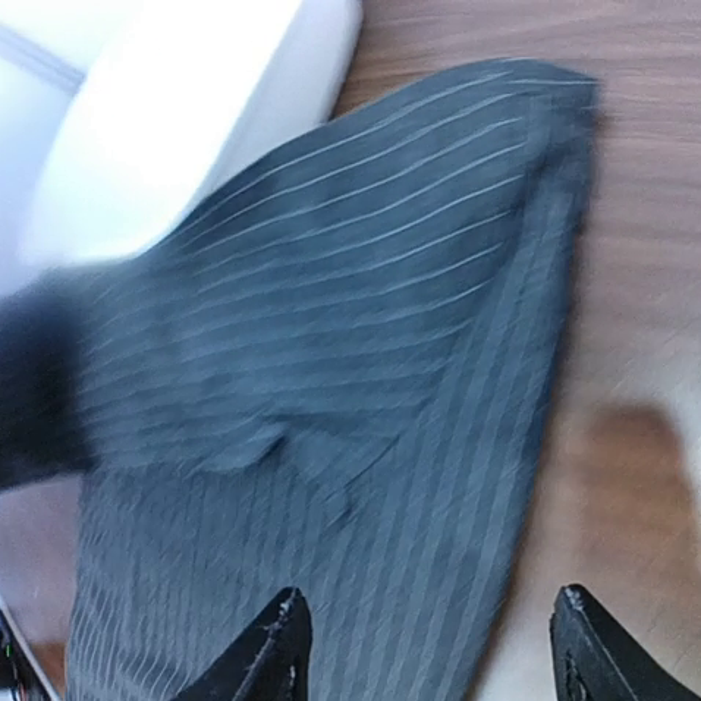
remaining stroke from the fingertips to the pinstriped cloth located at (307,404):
13.2 centimeters.
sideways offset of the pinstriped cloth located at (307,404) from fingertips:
5.6 centimeters left.
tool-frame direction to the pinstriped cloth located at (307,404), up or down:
Down.
